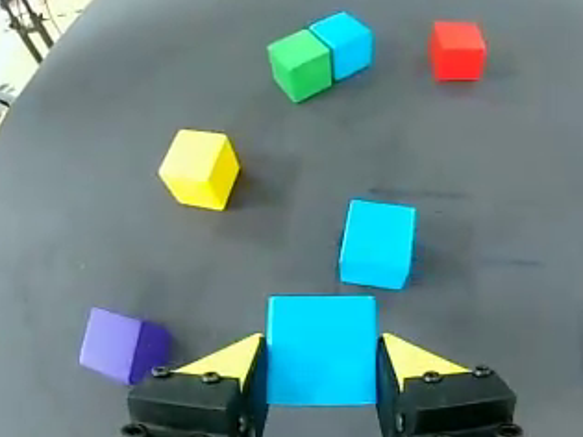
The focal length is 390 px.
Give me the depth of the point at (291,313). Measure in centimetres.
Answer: ~10 cm
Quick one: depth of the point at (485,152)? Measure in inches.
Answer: ~8 in
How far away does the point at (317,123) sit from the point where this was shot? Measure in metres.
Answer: ~0.24 m
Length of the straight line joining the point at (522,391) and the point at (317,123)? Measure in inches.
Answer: ~7 in
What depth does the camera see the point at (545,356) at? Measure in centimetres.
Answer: ~15 cm
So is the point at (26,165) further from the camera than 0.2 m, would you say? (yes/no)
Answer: yes
